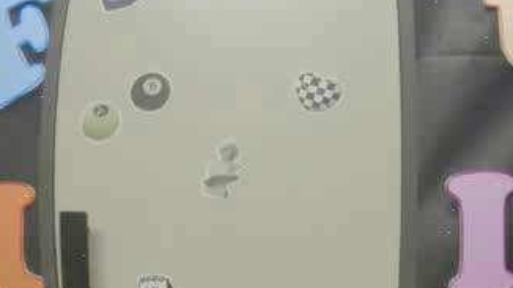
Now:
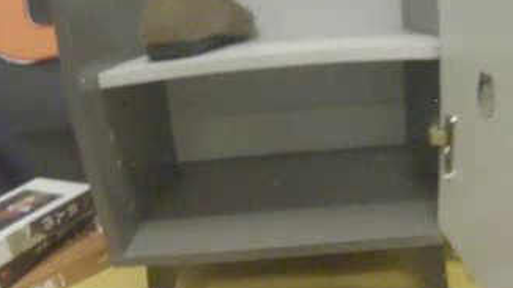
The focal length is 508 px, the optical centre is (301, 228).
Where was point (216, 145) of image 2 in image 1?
out of view
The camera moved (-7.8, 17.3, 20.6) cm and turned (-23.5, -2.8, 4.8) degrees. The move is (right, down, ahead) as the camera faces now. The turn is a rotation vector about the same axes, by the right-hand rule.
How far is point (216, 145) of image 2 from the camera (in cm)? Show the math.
In image 1: out of view, so can't triangulate
Depth by eye ≈ 74.0 cm
